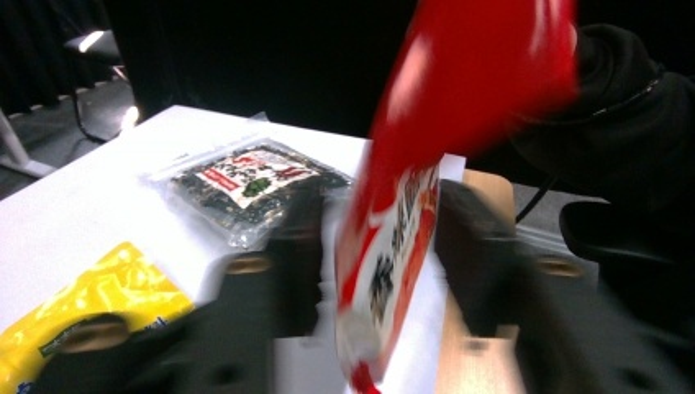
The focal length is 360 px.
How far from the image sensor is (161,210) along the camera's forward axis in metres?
0.398

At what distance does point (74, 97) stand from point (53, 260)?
2.018 metres

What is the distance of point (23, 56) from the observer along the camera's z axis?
1794mm

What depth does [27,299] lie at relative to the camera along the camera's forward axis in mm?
300

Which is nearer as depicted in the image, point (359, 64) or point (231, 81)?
point (359, 64)

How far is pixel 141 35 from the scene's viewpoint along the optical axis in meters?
1.205

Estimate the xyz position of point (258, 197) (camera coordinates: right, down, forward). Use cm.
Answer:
(-8.8, 0.1, 35.8)

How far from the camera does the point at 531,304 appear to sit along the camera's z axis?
6.5cm

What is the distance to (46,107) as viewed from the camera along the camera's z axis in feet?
6.514

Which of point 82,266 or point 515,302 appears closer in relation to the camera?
point 515,302

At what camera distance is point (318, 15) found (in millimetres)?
900

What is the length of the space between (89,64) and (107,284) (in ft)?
8.010

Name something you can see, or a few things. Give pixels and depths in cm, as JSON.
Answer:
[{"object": "red packet", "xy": [392, 247], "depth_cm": 8.8}]

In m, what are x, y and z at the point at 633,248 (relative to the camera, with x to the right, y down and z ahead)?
(0.285, 0.052, 0.349)

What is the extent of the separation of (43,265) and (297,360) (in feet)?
0.858

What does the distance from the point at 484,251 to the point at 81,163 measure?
0.547 meters

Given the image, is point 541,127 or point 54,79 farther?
point 54,79

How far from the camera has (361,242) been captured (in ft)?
0.274
